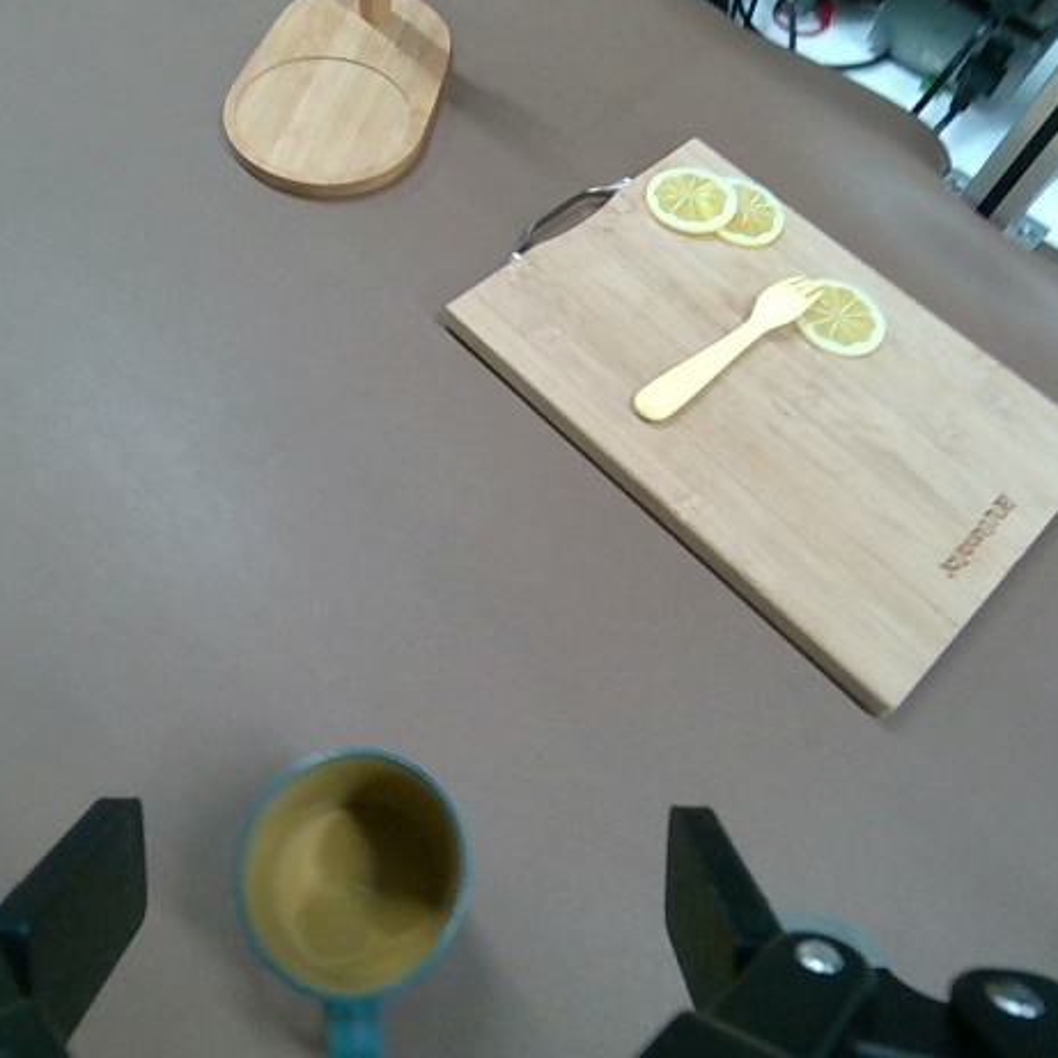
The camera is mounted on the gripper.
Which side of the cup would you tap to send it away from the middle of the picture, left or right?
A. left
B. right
B

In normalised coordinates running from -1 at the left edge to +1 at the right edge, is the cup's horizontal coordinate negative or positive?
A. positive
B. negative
B

